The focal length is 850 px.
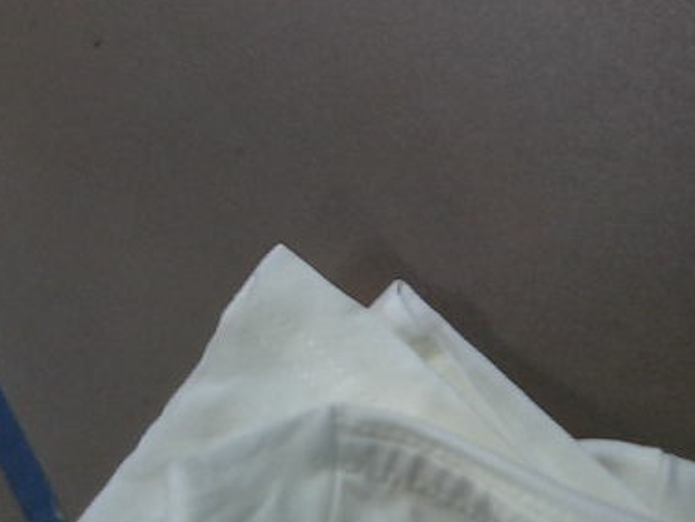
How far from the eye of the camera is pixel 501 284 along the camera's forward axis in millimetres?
180

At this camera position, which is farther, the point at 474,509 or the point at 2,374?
the point at 2,374

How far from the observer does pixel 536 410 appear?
165 millimetres

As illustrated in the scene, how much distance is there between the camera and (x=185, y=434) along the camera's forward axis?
18.6 cm

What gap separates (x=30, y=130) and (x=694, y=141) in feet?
0.538

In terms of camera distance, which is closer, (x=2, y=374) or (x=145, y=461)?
(x=145, y=461)

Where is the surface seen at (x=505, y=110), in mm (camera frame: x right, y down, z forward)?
(34, -33, 185)

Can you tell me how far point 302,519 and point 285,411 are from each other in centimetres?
2.2

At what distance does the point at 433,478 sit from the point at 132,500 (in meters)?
0.066

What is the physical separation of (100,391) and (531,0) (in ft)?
0.446

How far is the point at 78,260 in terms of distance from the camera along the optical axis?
22.0 cm

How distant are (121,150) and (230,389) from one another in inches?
2.79

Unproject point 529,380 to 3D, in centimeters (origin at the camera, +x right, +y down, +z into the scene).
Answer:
(3.8, 2.5, 17.6)

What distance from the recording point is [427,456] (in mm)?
163

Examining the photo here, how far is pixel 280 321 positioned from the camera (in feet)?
0.619

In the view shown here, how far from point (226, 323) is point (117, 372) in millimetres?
36

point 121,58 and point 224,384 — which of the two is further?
point 121,58

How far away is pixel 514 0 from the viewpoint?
0.614ft

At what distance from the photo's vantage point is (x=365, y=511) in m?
0.167

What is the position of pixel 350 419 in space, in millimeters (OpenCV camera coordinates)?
(1, 31, 170)

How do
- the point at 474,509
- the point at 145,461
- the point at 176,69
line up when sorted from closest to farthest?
1. the point at 474,509
2. the point at 145,461
3. the point at 176,69

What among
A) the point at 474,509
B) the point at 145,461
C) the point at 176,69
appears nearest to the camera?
the point at 474,509

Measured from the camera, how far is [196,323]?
205 mm
